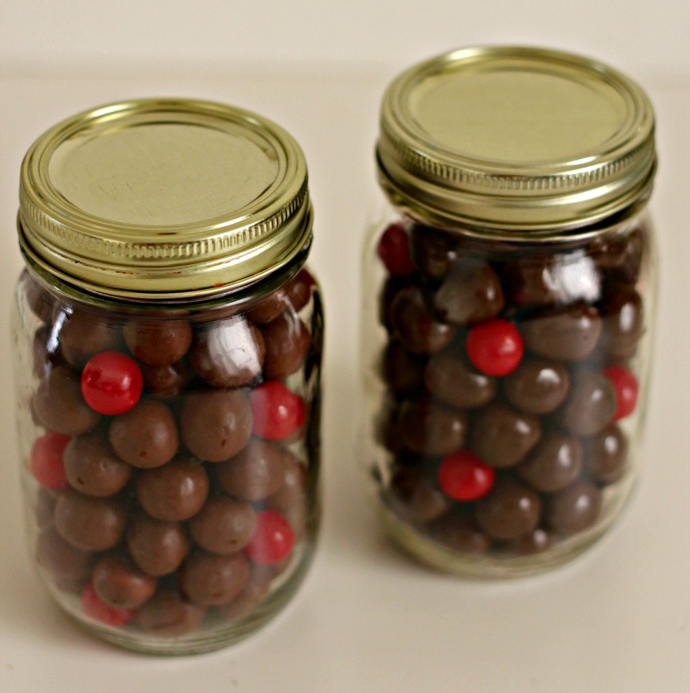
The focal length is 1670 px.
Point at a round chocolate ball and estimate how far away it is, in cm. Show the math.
Pixel: (563, 332)
Edge pixels: (523, 338), (600, 327)
Size in pixels = sqrt((600 - 523)^2 + (338 - 327)^2) = 78 px
True size ≈ 2.1 cm
Depth = focal length * true size / size in pixels = 1670 * 2.1 / 78 = 45.0 cm
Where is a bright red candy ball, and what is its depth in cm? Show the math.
Pixel: (112, 382)
Edge pixels: (110, 351), (112, 415)
Size in pixels = sqrt((112 - 110)^2 + (415 - 351)^2) = 64 px
True size ≈ 1.6 cm
Depth = focal length * true size / size in pixels = 1670 * 1.6 / 64 = 41.8 cm
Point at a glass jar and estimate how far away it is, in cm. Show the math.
Pixel: (166, 370)
Edge pixels: (162, 104), (175, 653)
Size in pixels = sqrt((175 - 162)^2 + (653 - 104)^2) = 549 px
True size ≈ 13.8 cm
Depth = focal length * true size / size in pixels = 1670 * 13.8 / 549 = 42.0 cm
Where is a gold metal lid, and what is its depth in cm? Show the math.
Pixel: (164, 199)
Edge pixels: (21, 203), (308, 197)
Size in pixels = sqrt((308 - 21)^2 + (203 - 197)^2) = 287 px
True size ≈ 7.1 cm
Depth = focal length * true size / size in pixels = 1670 * 7.1 / 287 = 41.3 cm
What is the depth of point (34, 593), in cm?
47.9
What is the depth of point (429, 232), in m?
0.445
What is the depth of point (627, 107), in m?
0.460
